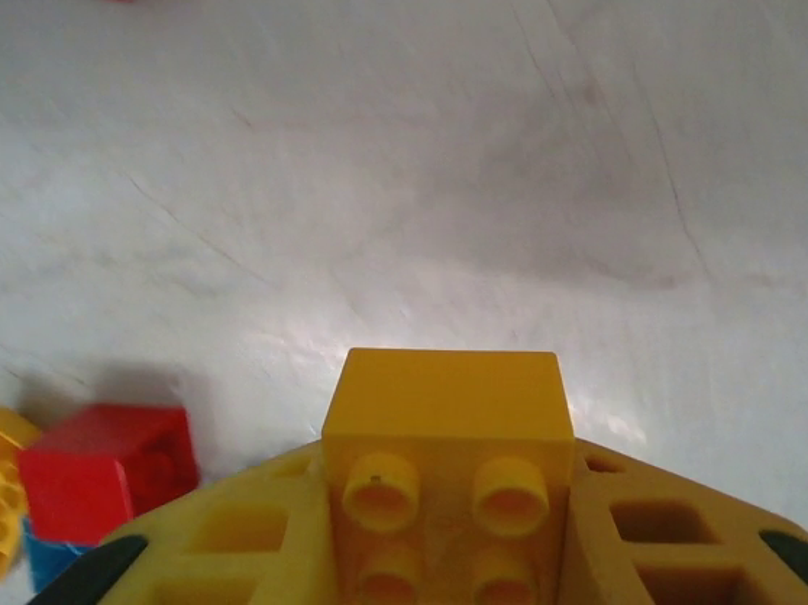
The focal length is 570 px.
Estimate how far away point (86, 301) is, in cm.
19.2
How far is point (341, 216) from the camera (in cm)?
16.7
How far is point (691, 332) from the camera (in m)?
0.155
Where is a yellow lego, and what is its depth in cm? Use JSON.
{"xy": [448, 445], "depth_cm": 6.9}
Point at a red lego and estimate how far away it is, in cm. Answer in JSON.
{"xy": [116, 460], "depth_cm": 16.5}
